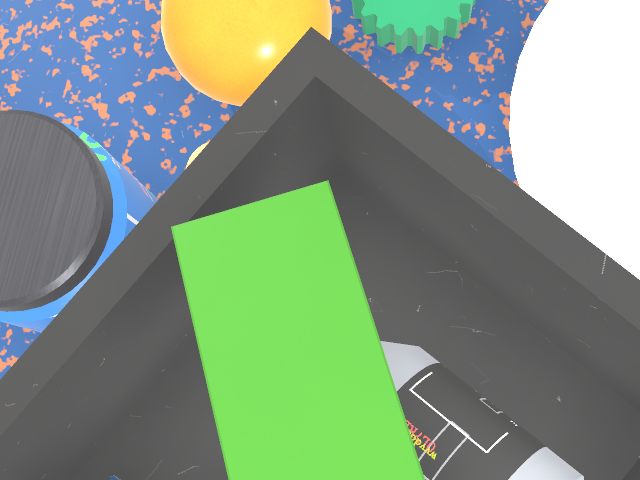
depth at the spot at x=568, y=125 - 42 cm
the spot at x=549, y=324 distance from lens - 38 cm
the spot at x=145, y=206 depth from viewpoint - 37 cm
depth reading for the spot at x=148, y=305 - 33 cm
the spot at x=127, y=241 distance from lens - 31 cm
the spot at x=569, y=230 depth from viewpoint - 30 cm
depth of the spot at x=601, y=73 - 42 cm
